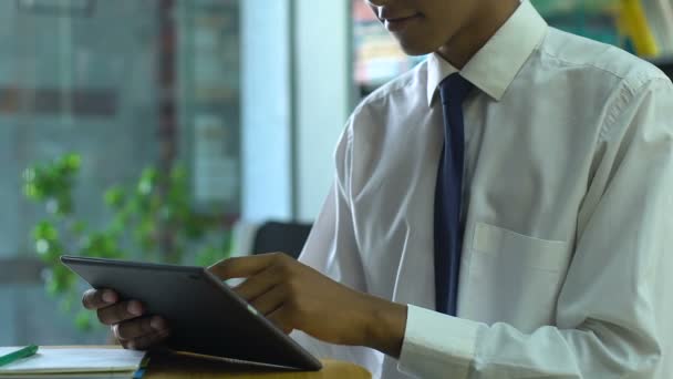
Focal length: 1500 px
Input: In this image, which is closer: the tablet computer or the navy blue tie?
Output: tablet computer
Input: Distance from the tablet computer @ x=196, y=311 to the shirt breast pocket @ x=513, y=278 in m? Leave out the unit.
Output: 0.42
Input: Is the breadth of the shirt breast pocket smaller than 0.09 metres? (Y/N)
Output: N
